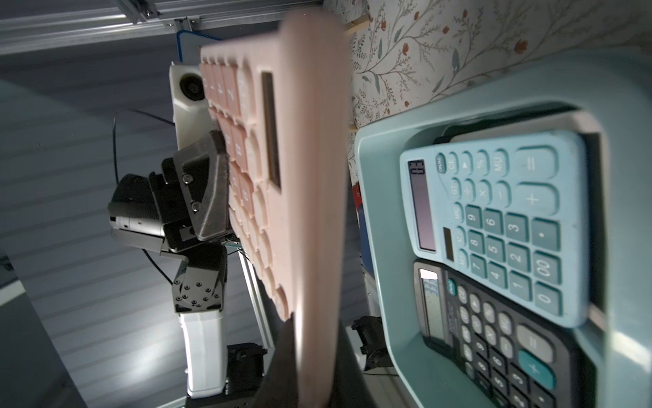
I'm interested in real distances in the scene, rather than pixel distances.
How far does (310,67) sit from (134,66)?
74.8 centimetres

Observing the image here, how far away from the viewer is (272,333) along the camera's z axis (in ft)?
2.491

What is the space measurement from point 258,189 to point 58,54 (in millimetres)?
803

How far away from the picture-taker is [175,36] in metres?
0.580

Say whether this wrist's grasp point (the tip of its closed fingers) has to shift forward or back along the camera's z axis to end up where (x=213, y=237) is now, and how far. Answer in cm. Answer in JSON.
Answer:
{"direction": "forward", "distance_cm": 7.0}

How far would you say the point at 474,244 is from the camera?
19.9 cm

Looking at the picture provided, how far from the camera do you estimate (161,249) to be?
0.809ft

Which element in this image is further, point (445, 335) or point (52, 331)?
point (52, 331)

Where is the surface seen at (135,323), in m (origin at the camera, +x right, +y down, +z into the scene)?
(-0.522, 0.332, 0.661)

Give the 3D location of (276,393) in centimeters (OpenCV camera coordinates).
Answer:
(-1.1, 4.9, 6.2)

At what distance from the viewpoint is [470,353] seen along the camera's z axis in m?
0.237

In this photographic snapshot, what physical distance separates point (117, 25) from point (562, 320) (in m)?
0.864

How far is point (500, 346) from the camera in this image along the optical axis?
0.200 metres

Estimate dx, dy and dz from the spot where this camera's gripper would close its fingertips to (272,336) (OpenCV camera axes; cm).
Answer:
(-14.3, 37.0, 66.2)

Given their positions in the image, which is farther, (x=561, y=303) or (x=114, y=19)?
(x=114, y=19)

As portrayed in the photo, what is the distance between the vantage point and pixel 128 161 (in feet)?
1.963

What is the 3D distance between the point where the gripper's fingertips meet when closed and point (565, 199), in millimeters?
156

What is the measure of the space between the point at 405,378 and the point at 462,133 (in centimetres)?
26.7

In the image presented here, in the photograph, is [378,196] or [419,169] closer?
[419,169]

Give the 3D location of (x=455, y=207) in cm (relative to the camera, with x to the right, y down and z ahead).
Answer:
(12.9, 0.6, 21.1)

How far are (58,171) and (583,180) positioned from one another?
2.973ft

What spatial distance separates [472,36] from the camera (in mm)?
248

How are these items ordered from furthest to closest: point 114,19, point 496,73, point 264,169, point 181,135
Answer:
point 114,19
point 496,73
point 181,135
point 264,169

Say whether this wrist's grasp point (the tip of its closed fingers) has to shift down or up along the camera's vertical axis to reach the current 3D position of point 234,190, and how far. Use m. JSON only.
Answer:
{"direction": "up", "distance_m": 0.056}

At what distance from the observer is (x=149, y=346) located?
0.680 m

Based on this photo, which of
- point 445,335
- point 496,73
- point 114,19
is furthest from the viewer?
point 114,19

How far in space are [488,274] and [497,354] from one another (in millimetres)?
72
